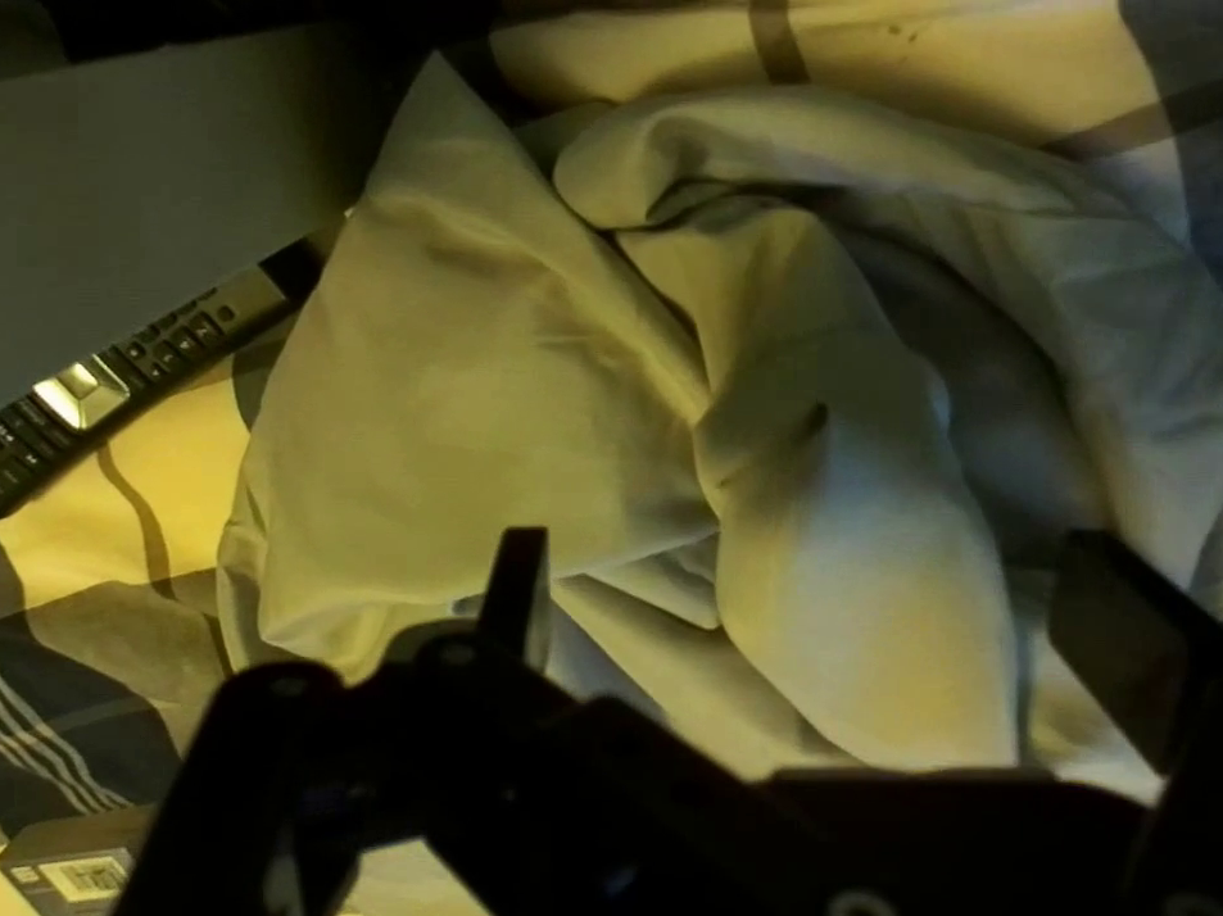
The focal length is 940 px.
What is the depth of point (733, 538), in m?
0.203
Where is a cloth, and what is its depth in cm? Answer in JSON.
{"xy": [797, 348], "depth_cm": 20.5}
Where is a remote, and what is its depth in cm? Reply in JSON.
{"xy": [16, 450], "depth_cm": 36.2}
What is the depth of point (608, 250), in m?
0.240
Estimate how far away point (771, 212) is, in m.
0.227
